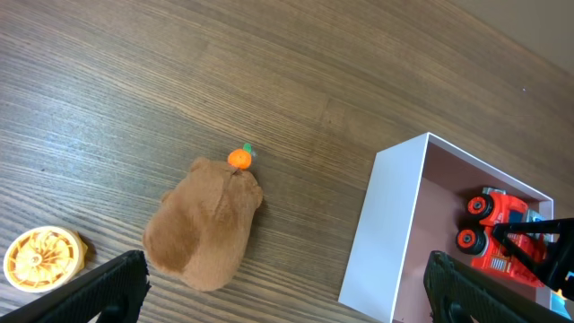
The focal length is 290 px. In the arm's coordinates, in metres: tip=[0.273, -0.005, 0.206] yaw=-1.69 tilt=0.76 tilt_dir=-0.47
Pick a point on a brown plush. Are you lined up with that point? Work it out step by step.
Brown plush: at (202, 225)
Spot straight below the gripper: (229, 248)
Error right in the picture: about -0.023 m
Error up in the picture: about 0.016 m
Picture right, in the arm's axes = (cos(yaw), sin(yaw)) = (cos(-1.69), sin(-1.69)) = (-0.119, -0.993)
Picture up, in the arm's axes = (-sin(yaw), cos(yaw)) = (0.993, -0.119)
Move = error right * picture right + error up * picture up = -0.023 * (-0.119, -0.993) + 0.016 * (0.993, -0.119) = (0.019, 0.021) m
Goal = tip + move = (0.273, -0.005) + (0.019, 0.021) = (0.292, 0.016) m
Length of the move = sqrt(0.019^2 + 0.021^2) = 0.028 m
Lined up (within 0.02 m)? 0.028 >= 0.02, so no
